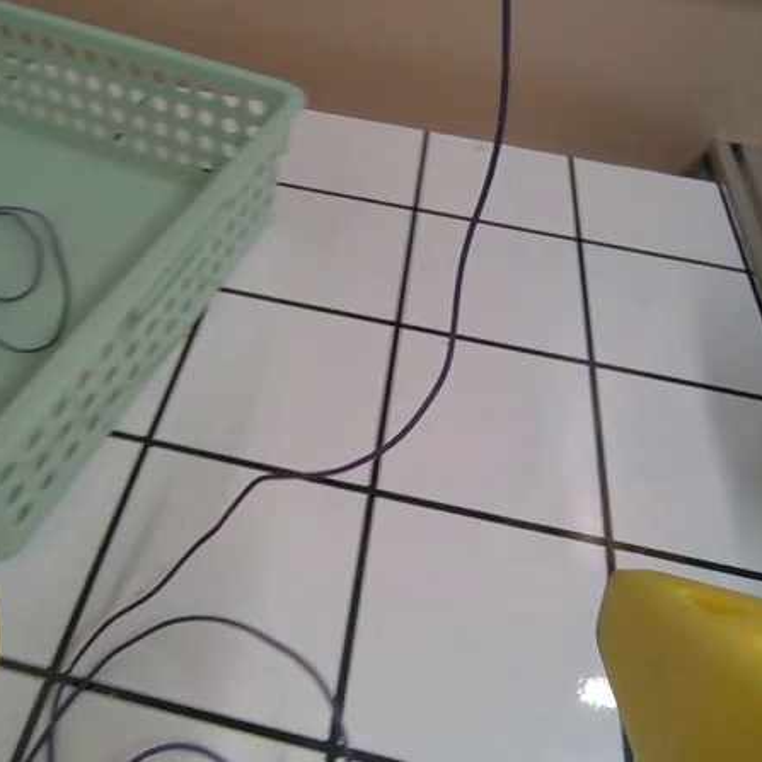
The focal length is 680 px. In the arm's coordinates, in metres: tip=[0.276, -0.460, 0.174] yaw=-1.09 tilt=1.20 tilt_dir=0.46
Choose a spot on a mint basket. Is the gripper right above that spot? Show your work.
Mint basket: at (169, 340)
Where the gripper would land: below the image
Error right in the image ≈ -0.050 m
Error up in the image ≈ 0.181 m
Image right, in the arm's axes = (cos(yaw), sin(yaw)) = (cos(-1.09), sin(-1.09)) = (0.462, -0.887)
Image up, in the arm's axes = (-sin(yaw), cos(yaw)) = (0.887, 0.462)
Move = error right · image right + error up · image up = -0.050 · (0.462, -0.887) + 0.181 · (0.887, 0.462) = (0.137, 0.128) m
New position = tip + move = (0.276, -0.460) + (0.137, 0.128) = (0.413, -0.332) m
Distance to move = √(0.137² + 0.128²) = 0.187 m
Lined up (within 0.02 m)? 0.187 ≥ 0.02, so no
